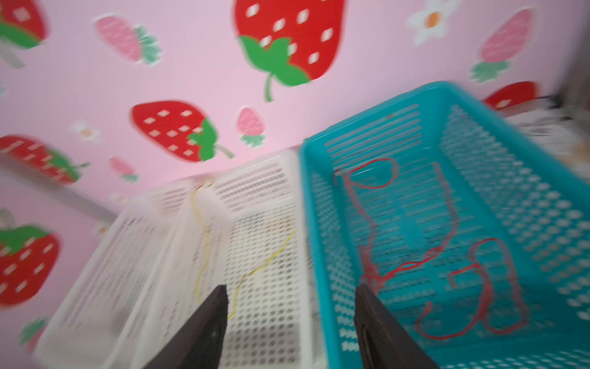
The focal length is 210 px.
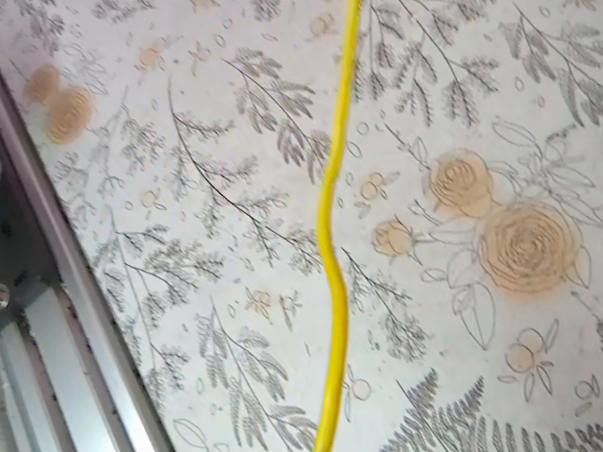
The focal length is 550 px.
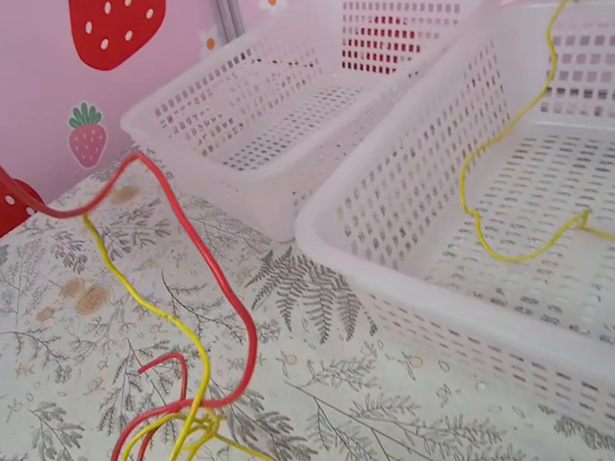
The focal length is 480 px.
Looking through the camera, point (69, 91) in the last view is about 673 mm away.
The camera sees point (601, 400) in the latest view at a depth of 270 mm.
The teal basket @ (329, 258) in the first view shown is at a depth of 263 mm.
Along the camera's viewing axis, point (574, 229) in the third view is 406 mm out.
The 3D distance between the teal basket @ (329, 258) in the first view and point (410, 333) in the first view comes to 128 mm.
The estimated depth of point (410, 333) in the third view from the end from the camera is 252 mm.
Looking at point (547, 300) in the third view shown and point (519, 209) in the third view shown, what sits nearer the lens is point (547, 300) in the third view shown.
